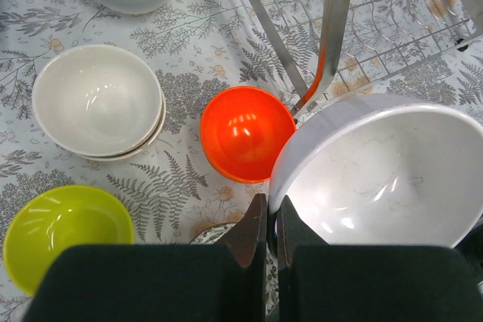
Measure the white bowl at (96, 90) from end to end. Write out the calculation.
Actual size ≈ 11.3 cm
Endpoints: (97, 45), (97, 156)
Size in pixels = 156 - 45 = 111 px
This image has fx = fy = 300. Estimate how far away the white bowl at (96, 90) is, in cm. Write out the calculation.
Depth = focal length × actual size / size in pixels = 300 × 11.3 / 111 = 30.5 cm
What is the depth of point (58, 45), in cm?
36.9
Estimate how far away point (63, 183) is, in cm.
34.3
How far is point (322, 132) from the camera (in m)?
0.115
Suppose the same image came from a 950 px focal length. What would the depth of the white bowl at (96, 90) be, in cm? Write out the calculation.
Depth = focal length × actual size / size in pixels = 950 × 11.3 / 111 = 96.7 cm
